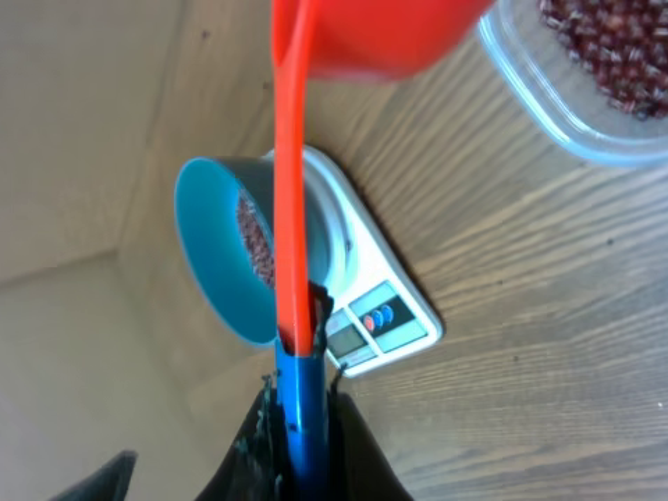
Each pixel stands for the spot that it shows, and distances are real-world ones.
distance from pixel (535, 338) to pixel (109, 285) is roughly 100.5cm
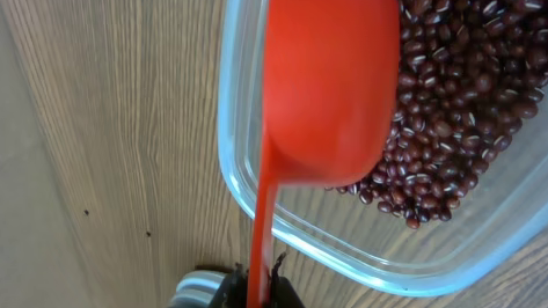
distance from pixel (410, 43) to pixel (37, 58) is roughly 32.6cm
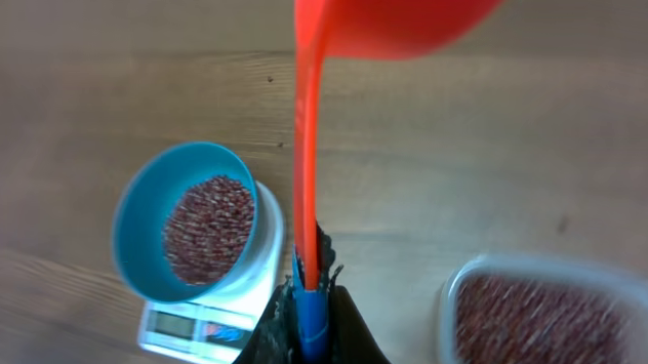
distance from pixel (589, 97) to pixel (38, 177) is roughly 81.8cm
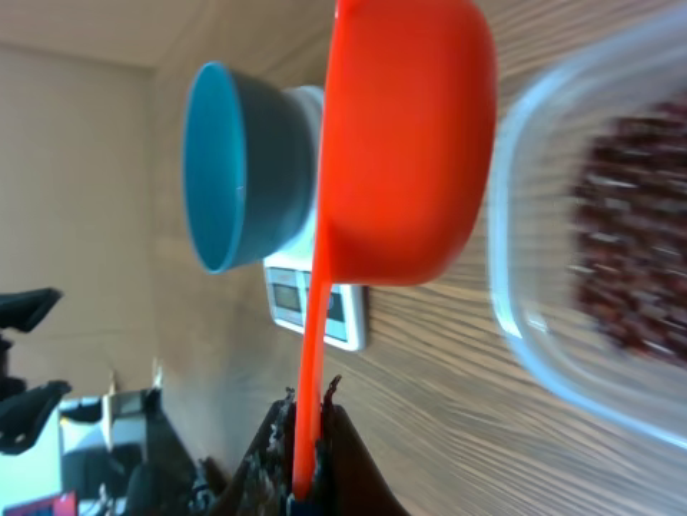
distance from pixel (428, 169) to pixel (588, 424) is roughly 19.5cm
